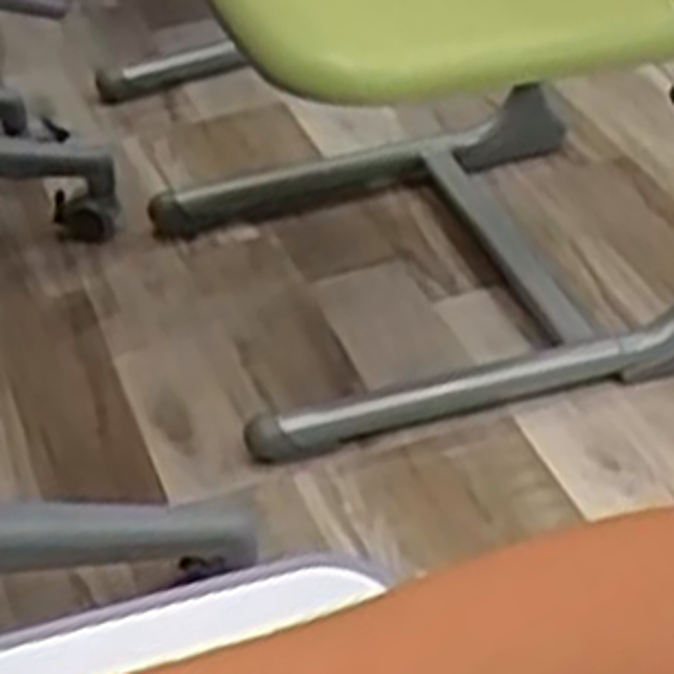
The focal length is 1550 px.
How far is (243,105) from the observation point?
1569 mm

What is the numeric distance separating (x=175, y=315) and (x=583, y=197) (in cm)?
39.8

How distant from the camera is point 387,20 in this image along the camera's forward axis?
1094mm

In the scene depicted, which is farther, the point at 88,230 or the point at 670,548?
the point at 88,230

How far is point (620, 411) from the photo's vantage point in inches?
50.41

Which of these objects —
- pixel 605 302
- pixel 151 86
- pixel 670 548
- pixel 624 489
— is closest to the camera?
pixel 670 548

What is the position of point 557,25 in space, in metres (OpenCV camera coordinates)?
(0.157, -0.222, 1.107)

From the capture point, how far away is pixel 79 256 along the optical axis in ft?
4.941

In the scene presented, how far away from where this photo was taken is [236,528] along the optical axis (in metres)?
1.113

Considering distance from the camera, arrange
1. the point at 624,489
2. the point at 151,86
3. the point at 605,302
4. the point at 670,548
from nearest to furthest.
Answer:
1. the point at 670,548
2. the point at 624,489
3. the point at 605,302
4. the point at 151,86

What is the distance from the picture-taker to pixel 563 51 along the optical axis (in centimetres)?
110.8

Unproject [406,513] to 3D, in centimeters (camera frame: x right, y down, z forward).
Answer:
(5.2, 13.5, 122.4)

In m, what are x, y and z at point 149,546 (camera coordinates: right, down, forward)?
(-0.131, 0.145, 1.090)

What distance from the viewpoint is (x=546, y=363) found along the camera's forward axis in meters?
1.297

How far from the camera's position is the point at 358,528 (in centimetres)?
121.5

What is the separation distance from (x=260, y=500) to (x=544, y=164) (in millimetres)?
460

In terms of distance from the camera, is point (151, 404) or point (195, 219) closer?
point (151, 404)

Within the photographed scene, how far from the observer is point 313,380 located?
1.378 m

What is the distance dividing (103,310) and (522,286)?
0.389 m

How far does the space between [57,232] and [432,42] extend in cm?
55.8

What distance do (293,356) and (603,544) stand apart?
1.047m

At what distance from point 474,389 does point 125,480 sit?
30.6 cm

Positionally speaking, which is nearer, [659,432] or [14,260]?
[659,432]
